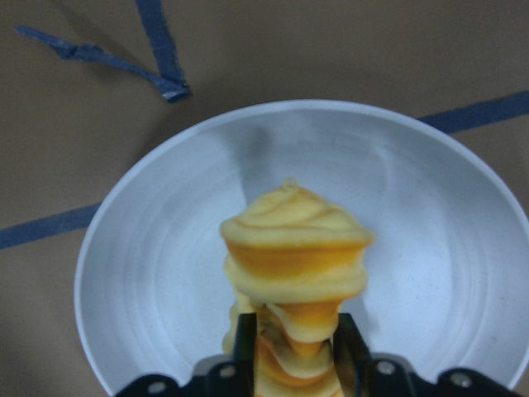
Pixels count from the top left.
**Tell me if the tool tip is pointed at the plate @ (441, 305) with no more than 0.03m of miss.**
no

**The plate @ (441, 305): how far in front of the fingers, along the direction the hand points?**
Looks like 0.03m.

